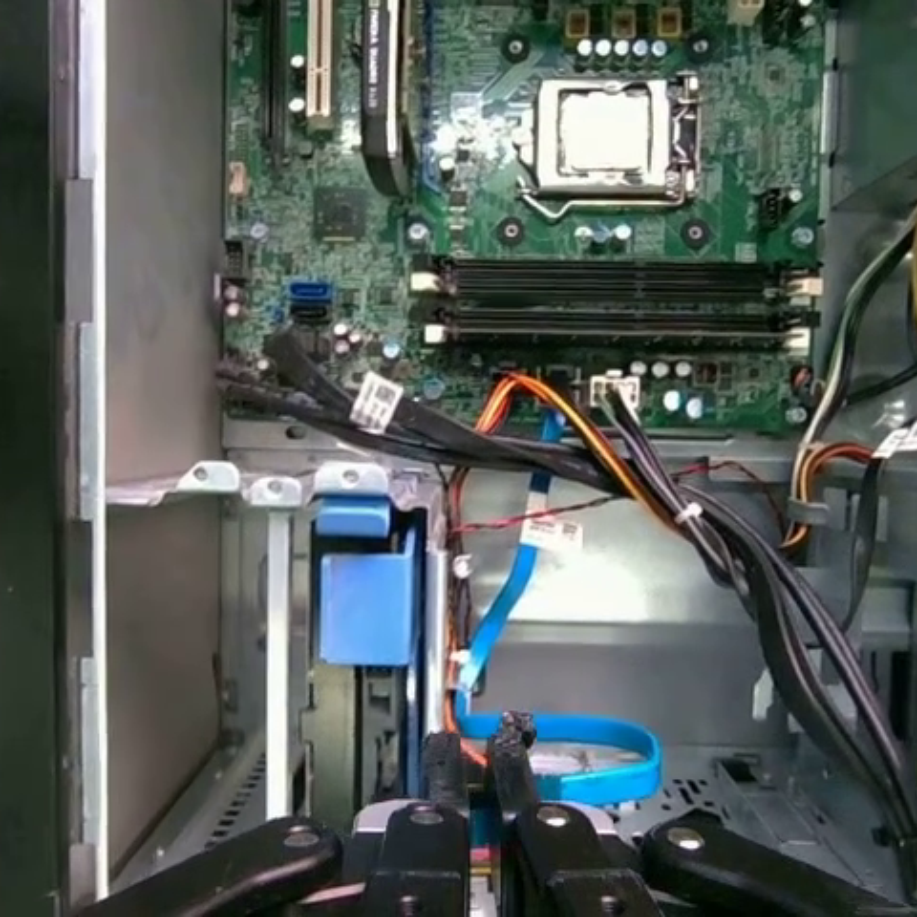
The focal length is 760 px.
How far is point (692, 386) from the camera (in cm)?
30.9
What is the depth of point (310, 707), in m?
0.186
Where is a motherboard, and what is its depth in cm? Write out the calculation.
Pixel: (564, 191)
Endpoints: (225, 207), (821, 218)
Span in the image = √((821 − 225)² + (218 − 207)²) = 596 px
Physical span ≈ 24.4 cm
Depth = focal length × physical span ÷ span in the image = 760 × 24.4 ÷ 596 = 31.1 cm
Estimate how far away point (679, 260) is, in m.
0.306
